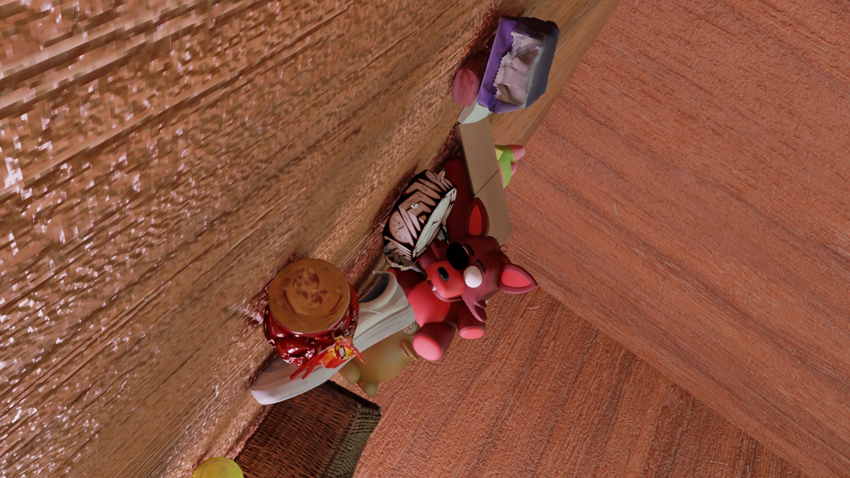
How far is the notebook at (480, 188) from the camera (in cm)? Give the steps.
Edge pixels: (471, 122), (502, 244)
Physical size across the view ≈ 19.3 cm
Size in pixels = sqrt((502 - 471)^2 + (244 - 122)^2) = 126 px
Focal length ≈ 610 px
Distance = focal length * physical size / size in pixels = 610 * 19.3 / 126 = 93.4 cm
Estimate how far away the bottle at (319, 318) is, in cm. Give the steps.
Edge pixels: (303, 258), (303, 379)
Physical size across the view ≈ 11.2 cm
Size in pixels = 379 - 258 = 121 px
Distance = focal length * physical size / size in pixels = 610 * 11.2 / 121 = 56.5 cm
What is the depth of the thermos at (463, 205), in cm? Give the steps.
Edge pixels: (459, 156), (466, 237)
Physical size across the view ≈ 13.0 cm
Size in pixels = sqrt((466 - 459)^2 + (237 - 156)^2) = 81 px
Distance = focal length * physical size / size in pixels = 610 * 13.0 / 81 = 97.9 cm
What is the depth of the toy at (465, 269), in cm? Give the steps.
Edge pixels: (418, 355), (523, 268)
Physical size across the view ≈ 19.4 cm
Size in pixels = sqrt((523 - 418)^2 + (355 - 268)^2) = 136 px
Distance = focal length * physical size / size in pixels = 610 * 19.4 / 136 = 87.0 cm
